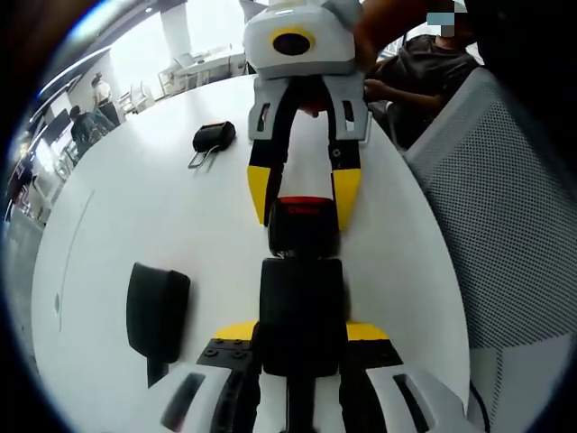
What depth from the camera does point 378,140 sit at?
0.734 feet

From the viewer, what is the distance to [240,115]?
0.265 metres

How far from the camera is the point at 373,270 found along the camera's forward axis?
139 millimetres

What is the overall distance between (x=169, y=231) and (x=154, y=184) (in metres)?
0.094

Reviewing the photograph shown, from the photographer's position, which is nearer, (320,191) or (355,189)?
(355,189)

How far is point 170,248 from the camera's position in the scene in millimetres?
150

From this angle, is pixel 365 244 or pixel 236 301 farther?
pixel 365 244

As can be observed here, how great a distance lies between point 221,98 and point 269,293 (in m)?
0.421

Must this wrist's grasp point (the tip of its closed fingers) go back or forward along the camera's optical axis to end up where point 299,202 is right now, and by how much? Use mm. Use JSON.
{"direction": "forward", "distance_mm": 21}

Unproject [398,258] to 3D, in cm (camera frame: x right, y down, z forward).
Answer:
(8.4, 2.3, 14.2)

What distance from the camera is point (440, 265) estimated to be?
0.136m

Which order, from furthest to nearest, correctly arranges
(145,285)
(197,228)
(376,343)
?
(197,228), (145,285), (376,343)

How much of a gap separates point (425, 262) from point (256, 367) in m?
0.153

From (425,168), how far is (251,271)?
0.760 ft

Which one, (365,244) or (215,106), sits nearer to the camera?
(365,244)

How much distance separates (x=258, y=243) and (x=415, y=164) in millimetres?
218

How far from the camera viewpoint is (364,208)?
167 millimetres

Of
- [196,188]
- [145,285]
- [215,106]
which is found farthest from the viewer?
[215,106]

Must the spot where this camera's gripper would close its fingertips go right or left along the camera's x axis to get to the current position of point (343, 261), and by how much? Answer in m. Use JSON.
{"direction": "right", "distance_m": 0.032}

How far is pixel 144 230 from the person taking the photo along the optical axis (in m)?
0.161

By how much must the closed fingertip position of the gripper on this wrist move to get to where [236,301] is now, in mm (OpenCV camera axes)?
(-48, -7, 13)

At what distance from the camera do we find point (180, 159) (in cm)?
21.6

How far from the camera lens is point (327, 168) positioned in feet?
0.633

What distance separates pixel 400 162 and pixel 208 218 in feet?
0.742

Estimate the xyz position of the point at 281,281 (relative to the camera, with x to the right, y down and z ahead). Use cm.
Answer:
(-0.9, 3.0, 10.9)

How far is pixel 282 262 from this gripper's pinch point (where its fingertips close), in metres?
0.041

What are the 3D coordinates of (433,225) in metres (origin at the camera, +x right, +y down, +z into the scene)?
(0.137, -0.006, 0.157)
